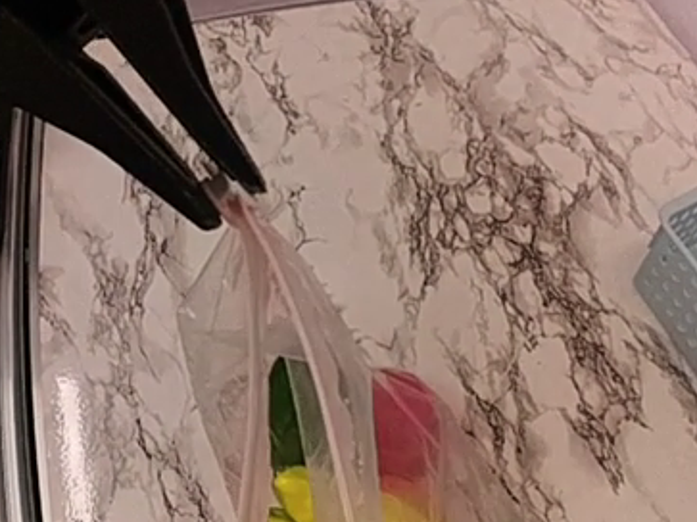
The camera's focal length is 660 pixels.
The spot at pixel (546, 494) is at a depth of 41.6 centimetres.
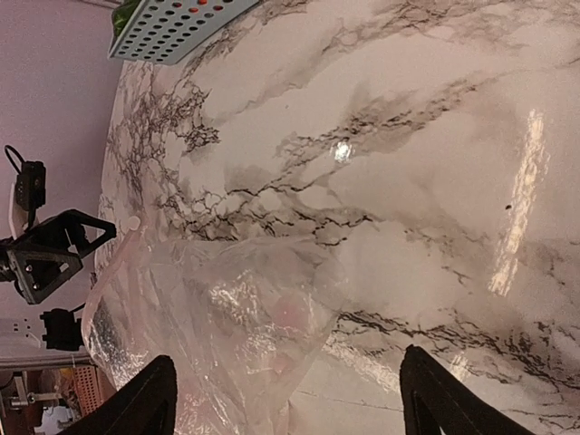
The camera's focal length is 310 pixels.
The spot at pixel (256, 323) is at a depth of 19.4 centimetres.
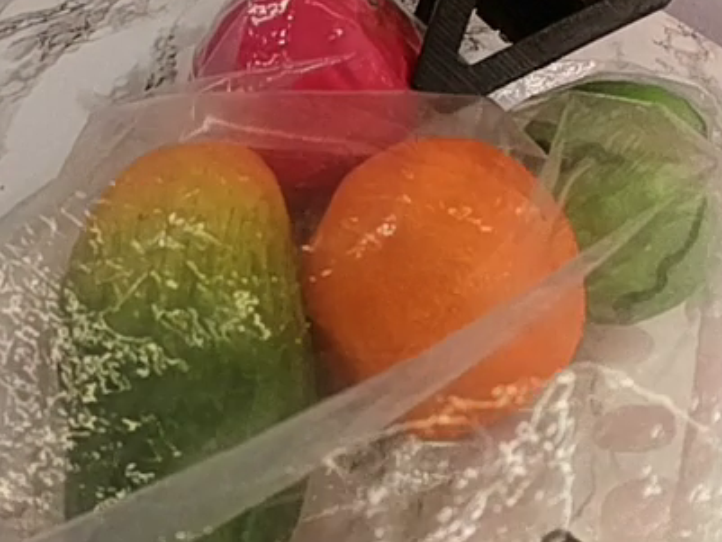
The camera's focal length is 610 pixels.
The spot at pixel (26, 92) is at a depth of 21.1 centimetres.
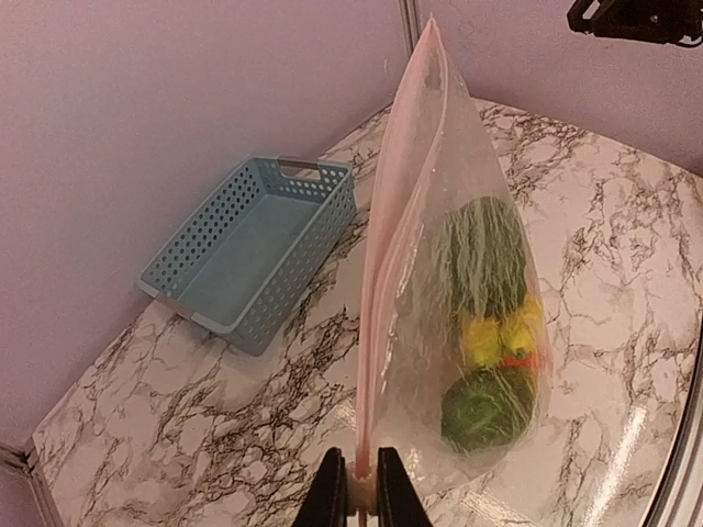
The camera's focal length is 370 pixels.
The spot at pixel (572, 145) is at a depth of 59.7 centimetres.
